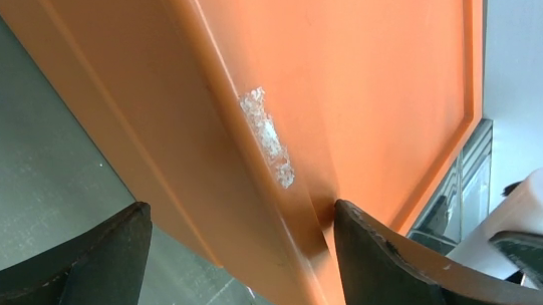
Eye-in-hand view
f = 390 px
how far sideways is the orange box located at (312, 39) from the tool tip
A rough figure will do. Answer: right by 21 mm
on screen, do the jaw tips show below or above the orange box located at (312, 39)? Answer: below
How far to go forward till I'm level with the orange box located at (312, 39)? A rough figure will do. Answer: about 17 mm
